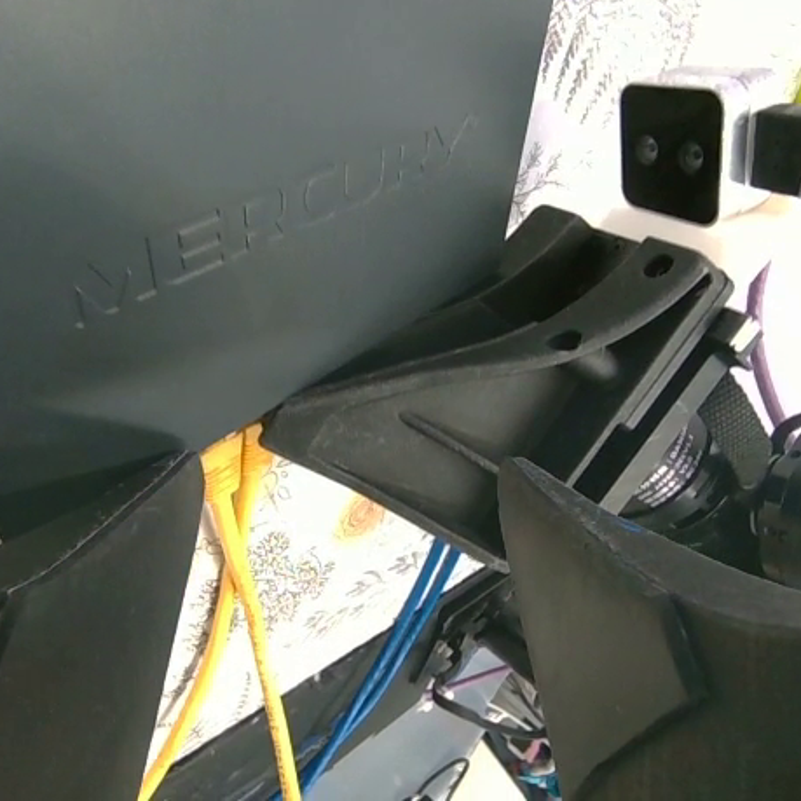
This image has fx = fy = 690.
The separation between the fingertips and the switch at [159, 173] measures 72 mm.
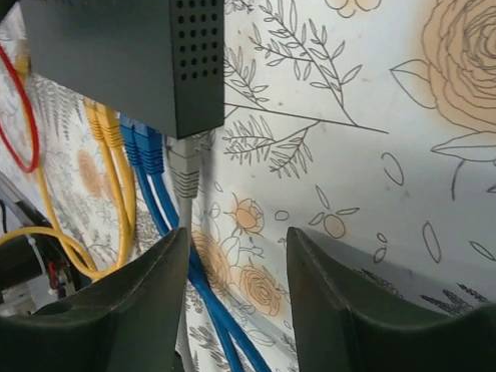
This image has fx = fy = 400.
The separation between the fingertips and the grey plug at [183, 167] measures 43 mm.
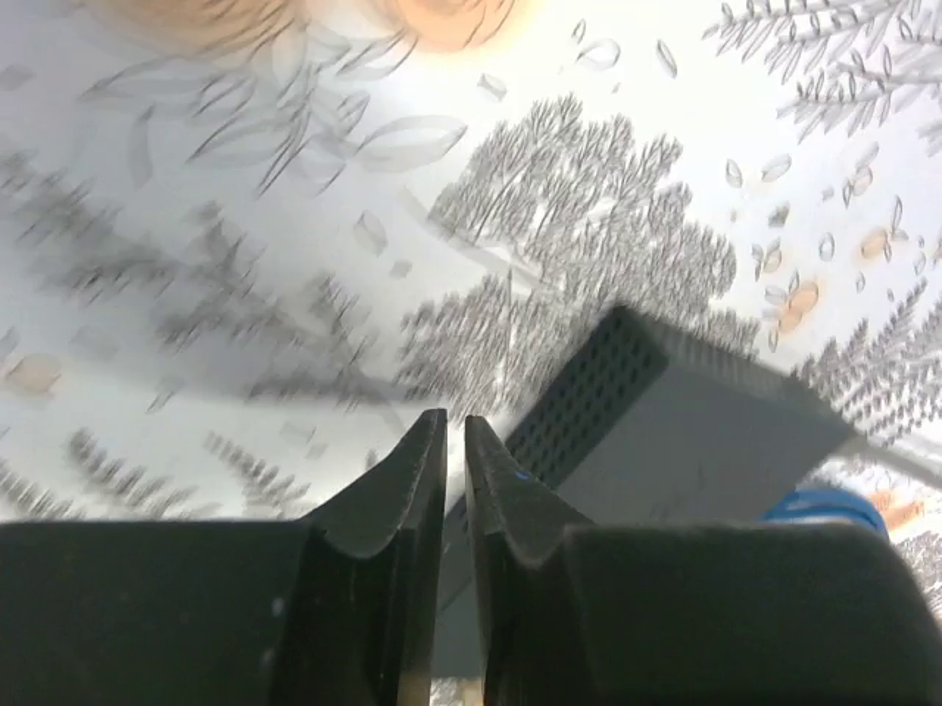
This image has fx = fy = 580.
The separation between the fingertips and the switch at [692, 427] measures 65 mm.
